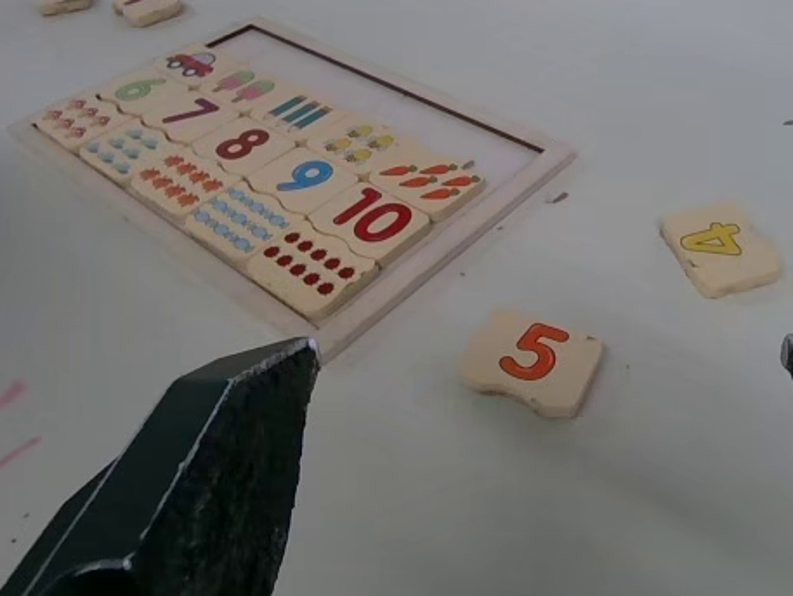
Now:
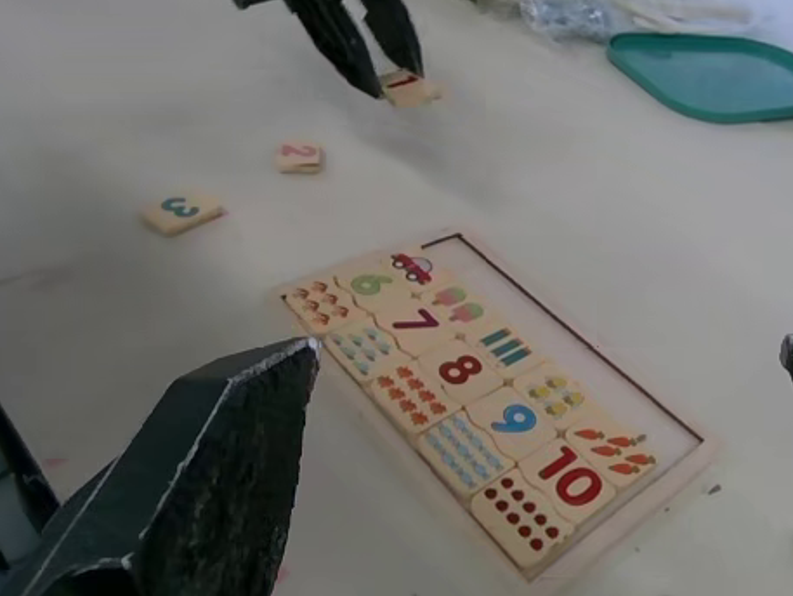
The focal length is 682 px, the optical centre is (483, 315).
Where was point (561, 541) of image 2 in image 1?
[357, 279]
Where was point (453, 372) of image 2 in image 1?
[234, 148]
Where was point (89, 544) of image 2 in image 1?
on the gripper
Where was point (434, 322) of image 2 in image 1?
[214, 107]
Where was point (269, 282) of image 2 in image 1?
[19, 117]
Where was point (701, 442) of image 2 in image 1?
[542, 152]
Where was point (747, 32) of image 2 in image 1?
out of view
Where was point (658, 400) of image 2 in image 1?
[487, 124]
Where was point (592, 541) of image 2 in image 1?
[400, 273]
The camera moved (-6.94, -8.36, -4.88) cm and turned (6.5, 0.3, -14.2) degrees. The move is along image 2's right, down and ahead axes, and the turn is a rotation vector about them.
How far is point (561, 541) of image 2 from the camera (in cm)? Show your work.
Match in image 1: (357, 279)
Lens distortion: small
With the camera's turn undone = (357, 279) rotated by (-6.5, -0.3, 14.2) degrees = (357, 325)
Disparity in y = 325 - 541 = -216 px
Pixels from centre = 325 - 315 = 10 px
Depth = (focal length * move down - pixels from centre * move ahead) / disparity = (682 * (-8.36) - 10 * (-4.88)) / (-216) = (-5701.52 - (-48.8)) / (-216) = -5652.72 / (-216) = 26.2 cm
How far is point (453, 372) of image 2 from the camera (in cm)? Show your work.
Match in image 1: (234, 148)
Lens distortion: small
With the camera's turn undone = (234, 148) rotated by (-6.5, -0.3, 14.2) degrees = (274, 173)
Disparity in y = 173 - 372 = -199 px
Pixels from centre = 173 - 315 = -142 px
Depth = (focal length * move down - pixels from centre * move ahead) / disparity = (682 * (-8.36) - (-142) * (-4.88)) / (-199) = (-5701.52 - 692.96) / (-199) = -6394.48 / (-199) = 32.1 cm
